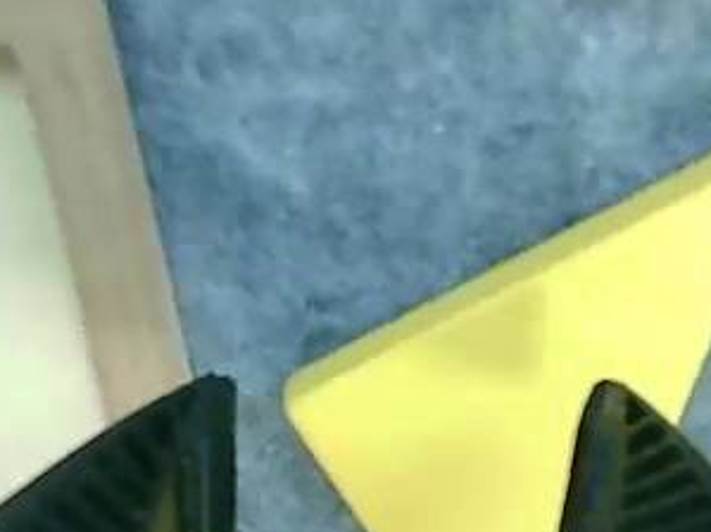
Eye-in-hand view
<question>How far back from the lens is the point at x=491, y=438? Give it in inches.</question>
<answer>It's roughly 5.5 inches from the lens.</answer>
<question>How far back from the lens is the point at x=662, y=1? Give it in inches.</question>
<answer>5.0 inches from the camera.</answer>
<question>Find the distance between the yellow triangle near x=538, y=362 and the camera. Give it in inches.</question>
<answer>About 5.3 inches from the camera.</answer>
<question>Estimate how far from the lens the point at x=619, y=264 is. Give it in inches.</question>
<answer>Its depth is about 5.1 inches.</answer>
<question>How much distance separates the camera from the point at x=53, y=17? Give it in inches.</question>
<answer>It's 4.7 inches away.</answer>
<question>Checking: how far is the point at x=598, y=5 from my camera right now? Give it in inches.</question>
<answer>Roughly 5.0 inches from the viewpoint.</answer>
<question>If you stretched a string from the point at x=305, y=150 straight to the yellow triangle near x=538, y=362, how long would it be? Give it in inches.</question>
<answer>Around 1.5 inches.</answer>
<question>the depth at the point at x=512, y=378? Give it in inches.</question>
<answer>Somewhere near 5.3 inches.</answer>
